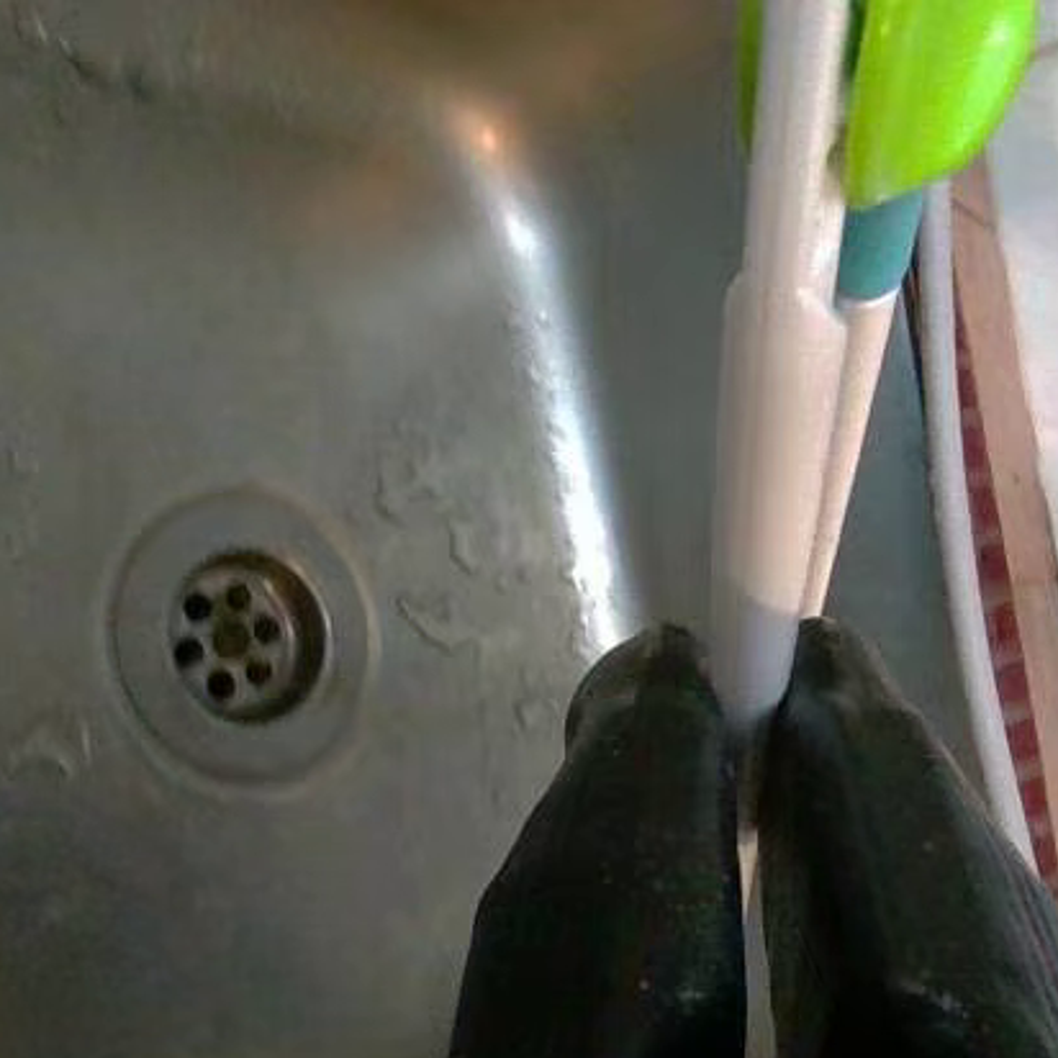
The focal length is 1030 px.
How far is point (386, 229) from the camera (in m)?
0.353
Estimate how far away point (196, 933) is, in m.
0.279
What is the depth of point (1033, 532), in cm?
37.7
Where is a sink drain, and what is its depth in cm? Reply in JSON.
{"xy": [242, 617], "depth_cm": 30.2}
